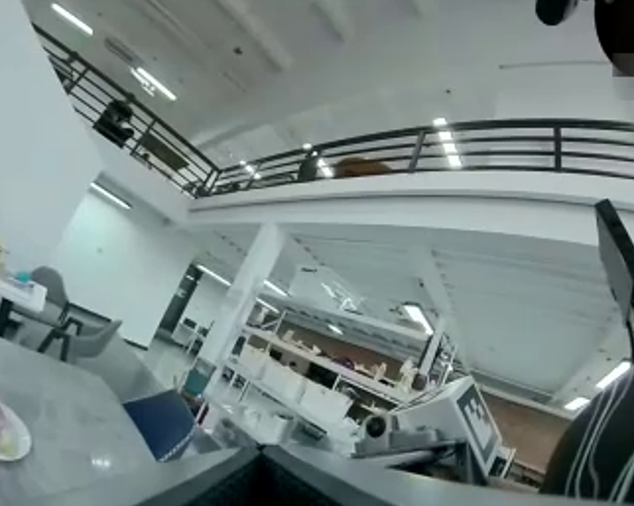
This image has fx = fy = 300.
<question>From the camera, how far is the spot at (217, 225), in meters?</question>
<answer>4.542 m.</answer>
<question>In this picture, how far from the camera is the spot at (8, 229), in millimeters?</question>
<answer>1996 mm.</answer>
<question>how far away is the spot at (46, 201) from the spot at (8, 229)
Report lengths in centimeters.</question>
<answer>48.4 cm.</answer>
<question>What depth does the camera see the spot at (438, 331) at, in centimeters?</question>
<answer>201.3 cm.</answer>
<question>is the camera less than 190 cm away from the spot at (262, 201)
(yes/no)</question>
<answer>No.</answer>
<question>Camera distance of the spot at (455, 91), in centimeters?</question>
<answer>456.6 cm.</answer>
